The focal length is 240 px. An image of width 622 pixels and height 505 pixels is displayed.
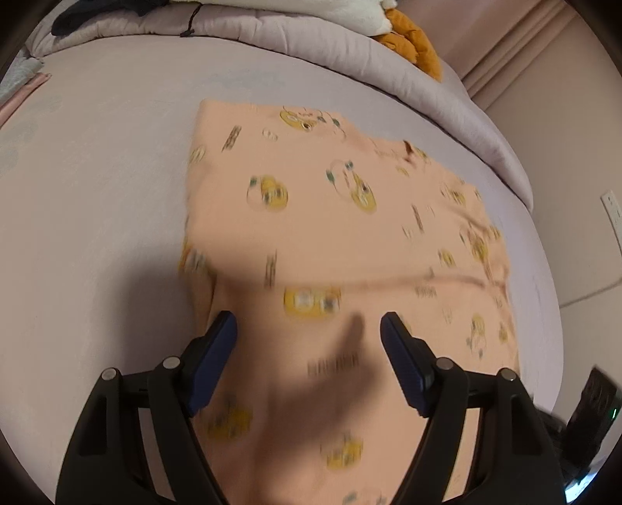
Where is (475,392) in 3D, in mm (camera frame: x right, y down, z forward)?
(58, 48, 61)

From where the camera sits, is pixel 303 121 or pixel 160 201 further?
pixel 303 121

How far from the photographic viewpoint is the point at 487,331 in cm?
23.8

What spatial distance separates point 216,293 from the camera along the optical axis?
138 millimetres

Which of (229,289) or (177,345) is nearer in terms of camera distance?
(177,345)

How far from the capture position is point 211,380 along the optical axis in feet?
0.266

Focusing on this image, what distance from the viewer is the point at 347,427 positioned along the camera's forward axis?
0.431ft

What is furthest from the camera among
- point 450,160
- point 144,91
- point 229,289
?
point 450,160

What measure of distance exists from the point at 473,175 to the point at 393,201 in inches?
13.97

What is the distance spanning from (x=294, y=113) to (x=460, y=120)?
16.69 inches

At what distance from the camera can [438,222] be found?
0.269m

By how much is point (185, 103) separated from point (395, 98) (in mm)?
418

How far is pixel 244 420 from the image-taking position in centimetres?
11.3

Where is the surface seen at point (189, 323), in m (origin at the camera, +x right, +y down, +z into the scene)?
(-0.073, 0.039, 0.129)

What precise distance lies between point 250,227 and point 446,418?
6.11 inches

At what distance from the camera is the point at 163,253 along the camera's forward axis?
0.453 ft

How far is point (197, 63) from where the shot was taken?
0.244m
